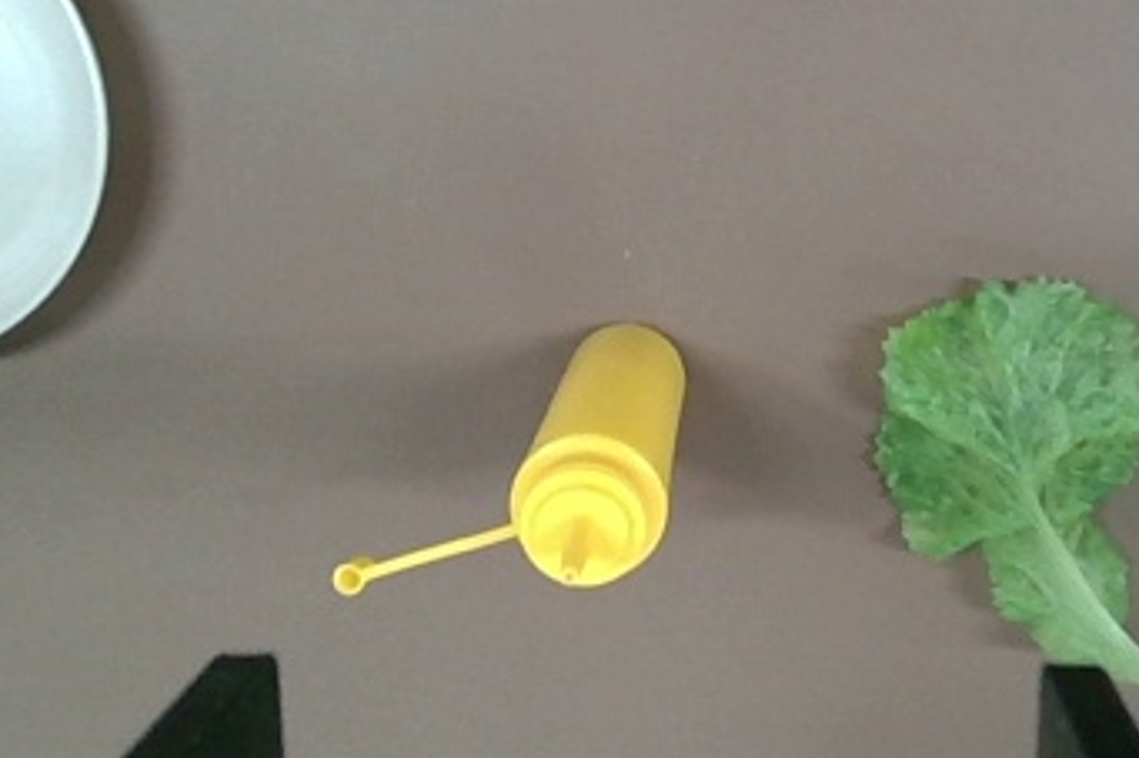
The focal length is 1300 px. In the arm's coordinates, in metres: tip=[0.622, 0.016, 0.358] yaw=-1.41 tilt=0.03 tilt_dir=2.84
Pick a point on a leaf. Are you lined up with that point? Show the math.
Leaf: at (1017, 439)
Spot straight below the gripper: (732, 245)
Error right in the image ≈ 0.110 m
Error up in the image ≈ -0.074 m
Image right, in the arm's axes = (cos(yaw), sin(yaw)) = (cos(-1.41), sin(-1.41)) = (0.160, -0.987)
Image up, in the arm's axes = (-sin(yaw), cos(yaw)) = (0.987, 0.160)
Move = error right × image right + error up × image up = 0.110 × (0.160, -0.987) + (-0.074) × (0.987, 0.160) = (-0.055, -0.120) m
New position = tip + move = (0.622, 0.016) + (-0.055, -0.120) = (0.567, -0.104) m
Distance to move = √((-0.055)² + (-0.120)²) = 0.132 m
Lined up (within 0.02 m)? 0.132 ≥ 0.02, so no
